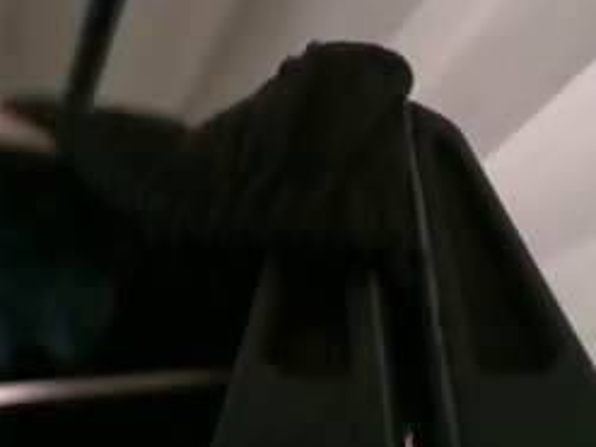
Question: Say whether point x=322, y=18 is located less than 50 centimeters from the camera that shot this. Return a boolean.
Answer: false

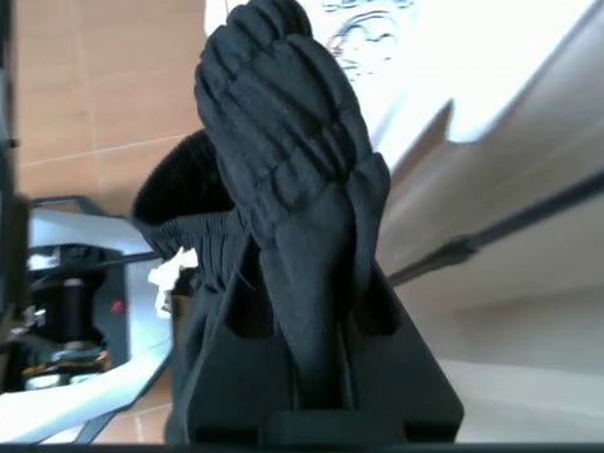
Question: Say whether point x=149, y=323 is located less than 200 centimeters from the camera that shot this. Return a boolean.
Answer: true

